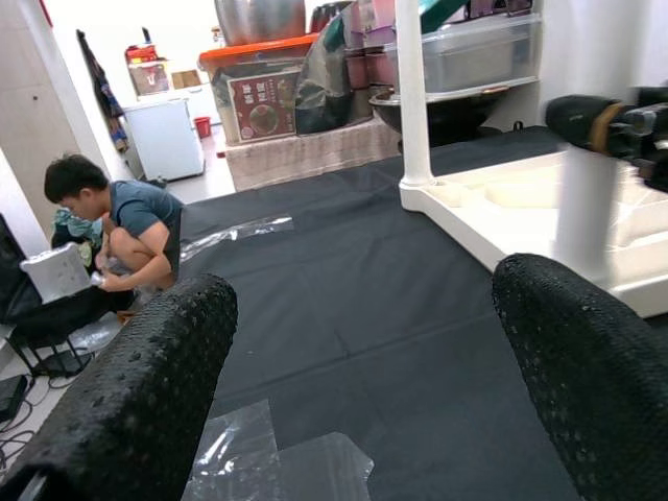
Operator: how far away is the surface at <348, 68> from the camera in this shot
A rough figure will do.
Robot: about 119 centimetres
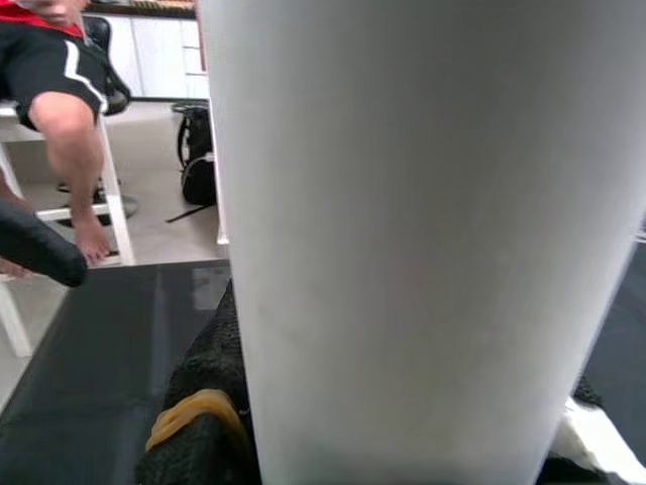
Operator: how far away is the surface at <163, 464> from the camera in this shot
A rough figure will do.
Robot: about 6 centimetres
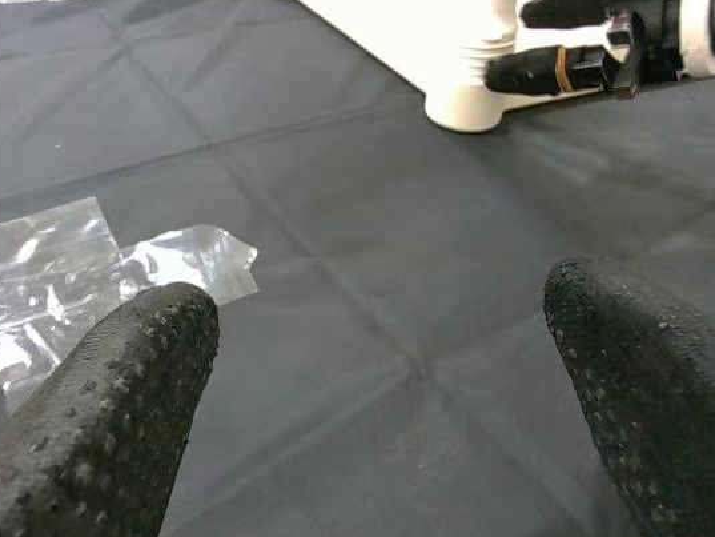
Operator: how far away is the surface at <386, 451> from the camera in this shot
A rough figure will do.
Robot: about 20 centimetres
